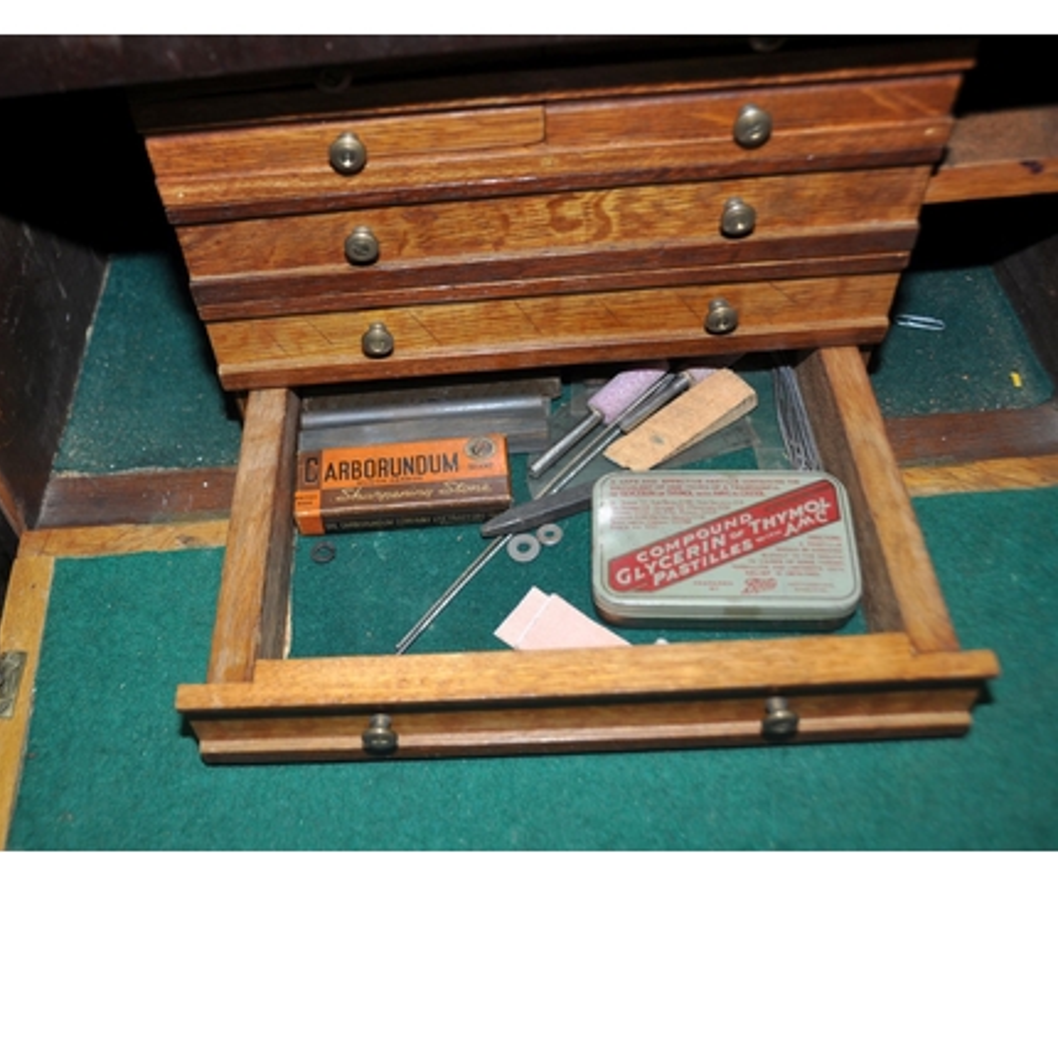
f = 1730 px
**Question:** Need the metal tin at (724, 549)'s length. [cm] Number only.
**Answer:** 8.3

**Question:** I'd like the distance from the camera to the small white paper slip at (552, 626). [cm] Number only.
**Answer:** 57.0

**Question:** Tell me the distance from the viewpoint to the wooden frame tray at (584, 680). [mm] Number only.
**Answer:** 504

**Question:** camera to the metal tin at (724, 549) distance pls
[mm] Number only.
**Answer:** 549

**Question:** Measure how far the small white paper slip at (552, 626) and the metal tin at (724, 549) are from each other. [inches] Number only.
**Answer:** 2.5

